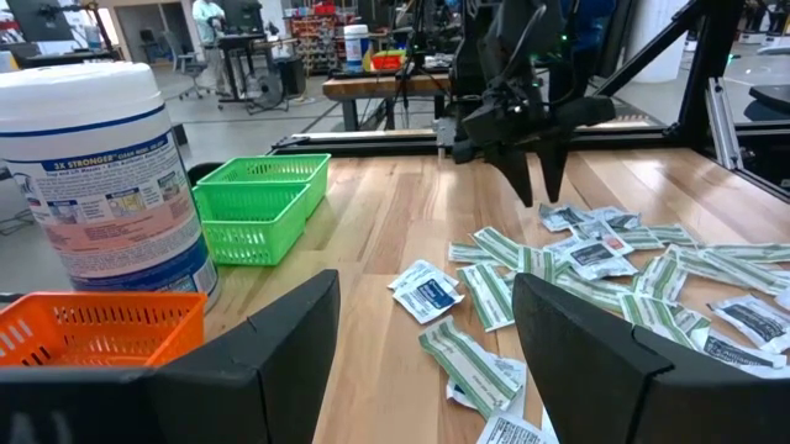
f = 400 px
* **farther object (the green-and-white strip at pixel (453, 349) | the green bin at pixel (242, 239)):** The green bin.
